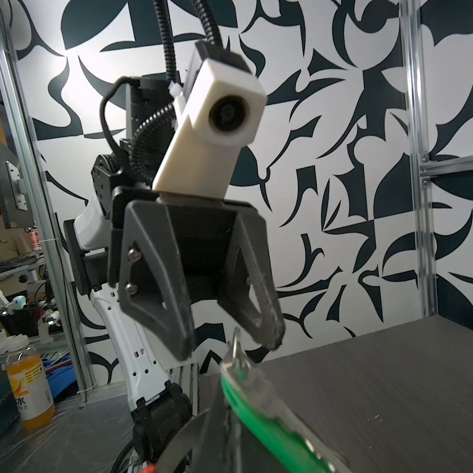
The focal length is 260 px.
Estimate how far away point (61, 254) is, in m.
0.682
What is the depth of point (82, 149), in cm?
67.1
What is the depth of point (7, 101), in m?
0.618
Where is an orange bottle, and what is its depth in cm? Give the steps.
Location: (26, 373)
Endpoints: (19, 349), (41, 425)
Apparent size = √((41 - 19)² + (425 - 349)²) = 79 px
Physical size ≈ 17.5 cm
Depth = focal length · physical size / apparent size = 260 · 17.5 / 79 = 57.6 cm
